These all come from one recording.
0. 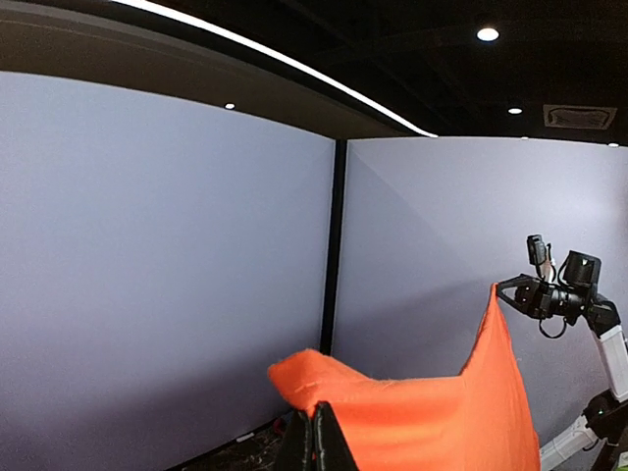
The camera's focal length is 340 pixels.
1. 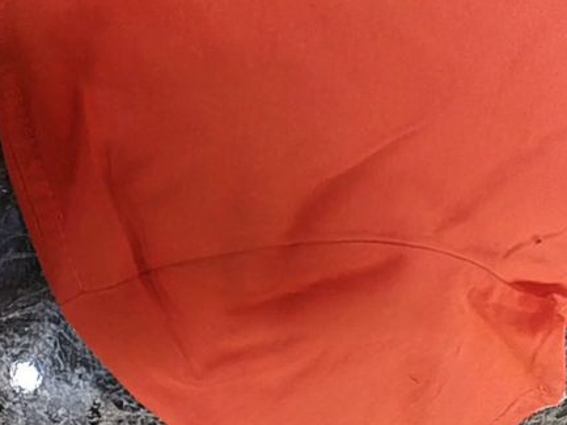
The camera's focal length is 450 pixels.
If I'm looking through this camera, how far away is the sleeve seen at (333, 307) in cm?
16.0 centimetres.
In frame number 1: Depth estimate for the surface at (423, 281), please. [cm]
16.6 centimetres.
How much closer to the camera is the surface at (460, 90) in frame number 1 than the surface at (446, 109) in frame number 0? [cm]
379.4 centimetres.
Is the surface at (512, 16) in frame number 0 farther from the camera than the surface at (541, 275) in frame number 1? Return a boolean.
True
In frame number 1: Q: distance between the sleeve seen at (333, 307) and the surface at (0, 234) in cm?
12.2 centimetres.
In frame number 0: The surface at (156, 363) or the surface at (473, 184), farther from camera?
The surface at (473, 184).
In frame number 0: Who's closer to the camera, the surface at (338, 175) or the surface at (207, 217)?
The surface at (207, 217).
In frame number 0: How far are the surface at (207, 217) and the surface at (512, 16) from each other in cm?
254.1 centimetres.
